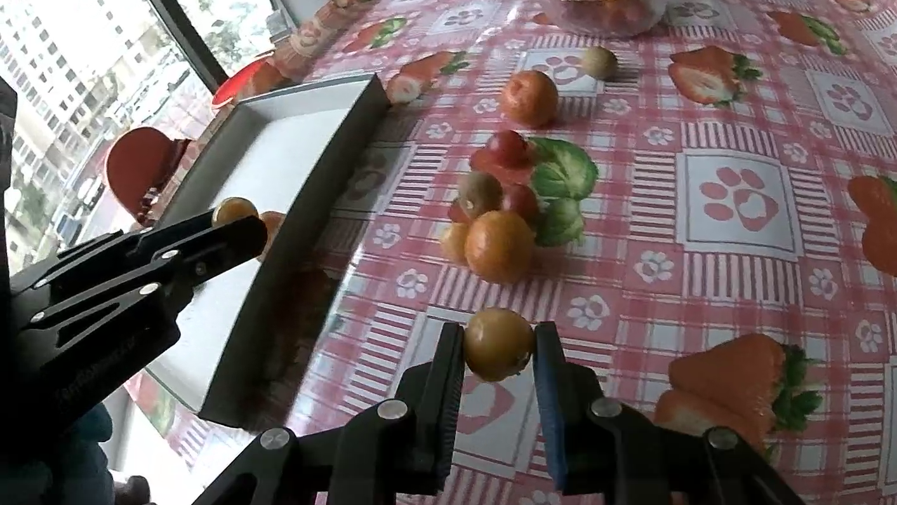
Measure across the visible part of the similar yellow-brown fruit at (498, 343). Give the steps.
Actual span ≈ 2.2 cm
Opposite edges: (498, 308), (498, 381)
Span in the image = 381 - 308 = 73 px
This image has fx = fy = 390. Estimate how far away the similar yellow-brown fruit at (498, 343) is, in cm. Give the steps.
Depth = focal length × actual span / span in the image = 390 × 2.2 / 73 = 11.8 cm
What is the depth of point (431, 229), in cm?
23.1
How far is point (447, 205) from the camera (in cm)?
23.9
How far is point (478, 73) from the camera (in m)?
0.316
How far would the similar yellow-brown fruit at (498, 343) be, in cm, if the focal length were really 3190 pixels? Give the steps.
Depth = focal length × actual span / span in the image = 3190 × 2.2 / 73 = 96.1 cm
